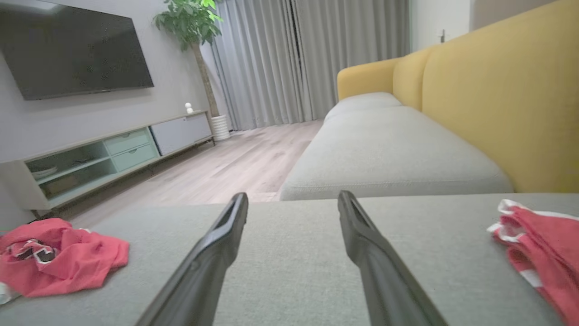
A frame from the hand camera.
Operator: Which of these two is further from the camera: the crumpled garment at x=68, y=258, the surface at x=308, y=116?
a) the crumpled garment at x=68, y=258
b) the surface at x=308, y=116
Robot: b
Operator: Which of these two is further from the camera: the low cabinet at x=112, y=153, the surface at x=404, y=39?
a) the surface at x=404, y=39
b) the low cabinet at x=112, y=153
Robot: a
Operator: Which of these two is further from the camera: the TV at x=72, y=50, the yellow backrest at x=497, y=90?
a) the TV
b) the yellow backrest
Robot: a
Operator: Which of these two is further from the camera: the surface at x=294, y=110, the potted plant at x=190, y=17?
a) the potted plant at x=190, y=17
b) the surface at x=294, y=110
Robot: b
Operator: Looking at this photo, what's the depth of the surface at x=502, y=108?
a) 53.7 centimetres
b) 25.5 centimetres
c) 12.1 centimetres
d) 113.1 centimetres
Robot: a
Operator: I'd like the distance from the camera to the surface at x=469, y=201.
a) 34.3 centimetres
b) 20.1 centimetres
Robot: a
